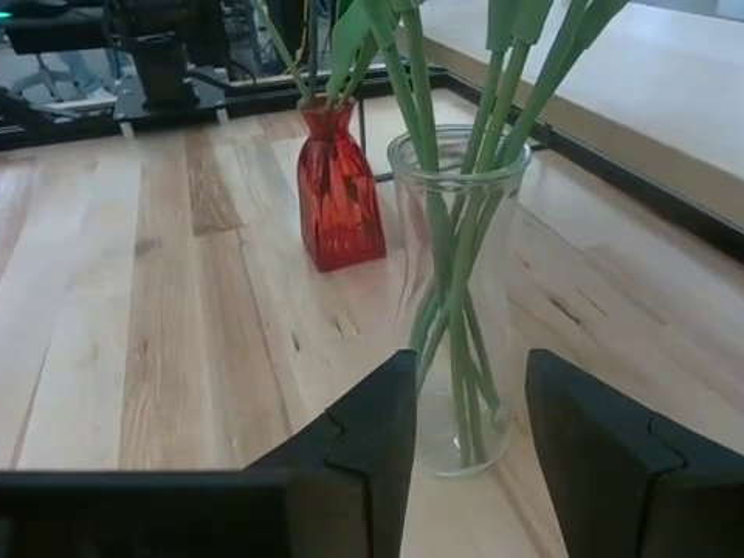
What's the fingertip-to-target distance if the target is the red vase near (338, 200)? Roughly 0.254 m
